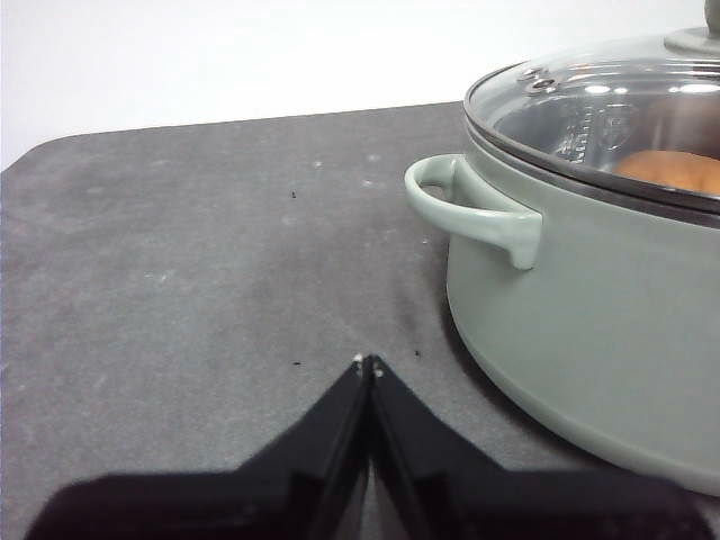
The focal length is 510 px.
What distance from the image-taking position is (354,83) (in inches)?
29.20

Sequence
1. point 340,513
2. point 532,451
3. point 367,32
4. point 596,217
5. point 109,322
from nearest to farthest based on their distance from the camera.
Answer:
point 340,513
point 596,217
point 532,451
point 109,322
point 367,32

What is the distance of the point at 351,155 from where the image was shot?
589mm

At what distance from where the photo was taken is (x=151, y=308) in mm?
367

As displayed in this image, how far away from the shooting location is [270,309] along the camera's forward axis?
35.8cm

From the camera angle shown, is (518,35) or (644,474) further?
(518,35)

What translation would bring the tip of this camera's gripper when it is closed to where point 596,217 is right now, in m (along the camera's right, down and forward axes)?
(0.078, -0.045, 0.043)

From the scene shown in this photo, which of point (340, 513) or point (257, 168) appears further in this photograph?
point (257, 168)

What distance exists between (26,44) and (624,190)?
76.8cm

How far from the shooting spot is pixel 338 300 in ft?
1.184

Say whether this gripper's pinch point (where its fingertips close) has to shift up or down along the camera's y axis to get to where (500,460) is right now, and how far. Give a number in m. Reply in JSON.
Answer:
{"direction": "down", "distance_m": 0.065}

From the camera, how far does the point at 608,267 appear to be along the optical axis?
0.180 metres

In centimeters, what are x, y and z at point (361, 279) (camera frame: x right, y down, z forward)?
(-0.5, 0.7, 38.2)

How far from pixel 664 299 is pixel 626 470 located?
8.8 centimetres

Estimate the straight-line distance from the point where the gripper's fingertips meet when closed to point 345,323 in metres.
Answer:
0.208

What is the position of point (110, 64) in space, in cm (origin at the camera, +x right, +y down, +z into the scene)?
(-34.4, -27.5, 68.5)

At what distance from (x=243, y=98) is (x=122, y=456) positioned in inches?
22.82

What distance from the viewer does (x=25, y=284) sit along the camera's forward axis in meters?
0.402

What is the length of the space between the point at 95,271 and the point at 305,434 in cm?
38.5

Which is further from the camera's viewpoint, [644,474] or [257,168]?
[257,168]

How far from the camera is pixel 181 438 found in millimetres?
269

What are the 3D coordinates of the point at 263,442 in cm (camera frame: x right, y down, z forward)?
(-5.4, 8.8, 26.3)

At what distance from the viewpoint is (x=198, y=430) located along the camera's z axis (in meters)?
0.273

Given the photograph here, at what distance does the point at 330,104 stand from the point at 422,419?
713 mm

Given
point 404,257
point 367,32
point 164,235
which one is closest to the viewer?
point 404,257

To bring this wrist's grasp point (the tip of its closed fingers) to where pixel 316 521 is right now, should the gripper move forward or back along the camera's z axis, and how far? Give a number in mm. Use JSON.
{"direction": "back", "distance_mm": 63}

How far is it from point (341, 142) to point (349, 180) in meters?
0.118
